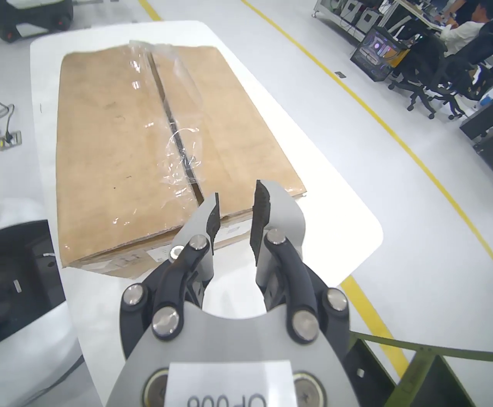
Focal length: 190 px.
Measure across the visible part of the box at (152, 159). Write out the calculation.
Actual size ≈ 25.2 cm
Endpoints: (56, 163), (285, 155)
Size in pixels = √((285 − 56)² + (163 − 155)²) = 229 px
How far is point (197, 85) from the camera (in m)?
0.267
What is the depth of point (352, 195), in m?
0.438
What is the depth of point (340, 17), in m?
2.364
